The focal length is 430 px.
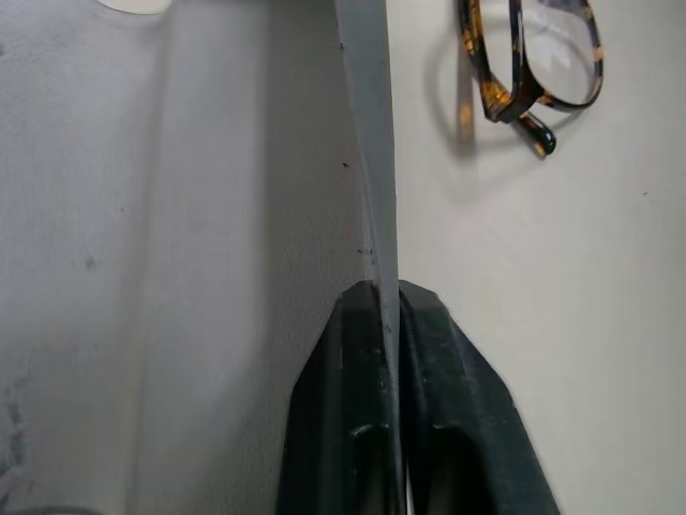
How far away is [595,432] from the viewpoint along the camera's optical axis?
10.9 centimetres

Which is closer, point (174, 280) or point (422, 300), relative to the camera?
point (422, 300)

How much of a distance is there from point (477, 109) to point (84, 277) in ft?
0.43

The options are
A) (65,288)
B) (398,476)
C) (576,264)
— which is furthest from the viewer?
(576,264)

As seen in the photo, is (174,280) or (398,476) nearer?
(398,476)

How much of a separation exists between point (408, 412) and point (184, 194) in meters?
0.09

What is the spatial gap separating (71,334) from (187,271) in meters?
0.03

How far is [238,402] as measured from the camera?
9.3cm

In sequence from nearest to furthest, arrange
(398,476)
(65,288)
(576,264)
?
(398,476), (65,288), (576,264)

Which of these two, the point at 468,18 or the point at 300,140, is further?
the point at 468,18

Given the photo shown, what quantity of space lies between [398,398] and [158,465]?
57mm

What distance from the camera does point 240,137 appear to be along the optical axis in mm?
121

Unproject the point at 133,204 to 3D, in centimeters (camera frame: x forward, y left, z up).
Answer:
(11.3, 5.8, 1.5)

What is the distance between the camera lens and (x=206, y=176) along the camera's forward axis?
0.384ft

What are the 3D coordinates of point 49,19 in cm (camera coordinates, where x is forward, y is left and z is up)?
(13.1, 9.4, 7.6)

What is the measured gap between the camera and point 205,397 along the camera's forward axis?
9.3 centimetres

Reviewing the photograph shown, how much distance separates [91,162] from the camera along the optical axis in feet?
0.38

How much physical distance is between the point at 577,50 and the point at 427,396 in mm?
151

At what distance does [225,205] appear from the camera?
113mm

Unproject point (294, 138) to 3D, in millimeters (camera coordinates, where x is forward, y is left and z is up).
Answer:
(122, 15, 35)

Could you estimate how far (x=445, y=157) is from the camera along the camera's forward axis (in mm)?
138

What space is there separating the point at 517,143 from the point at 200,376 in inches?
4.73

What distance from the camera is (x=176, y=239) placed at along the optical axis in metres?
0.11
